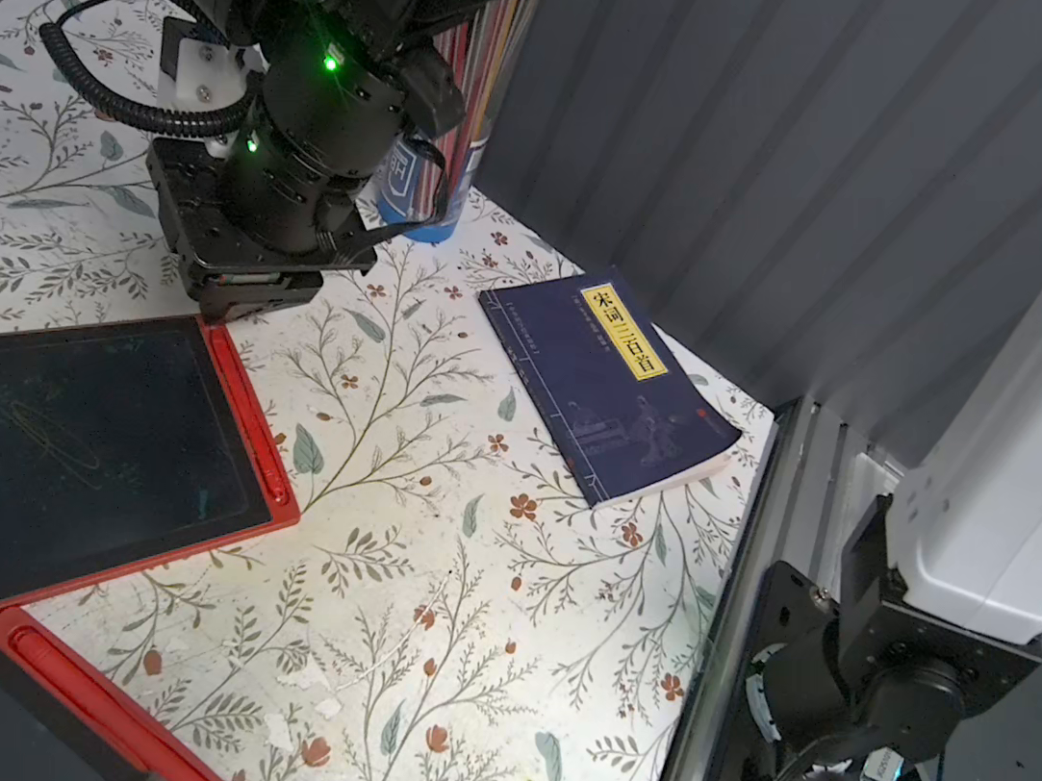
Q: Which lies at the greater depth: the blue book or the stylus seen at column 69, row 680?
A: The blue book.
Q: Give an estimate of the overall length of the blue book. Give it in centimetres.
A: 18.6cm.
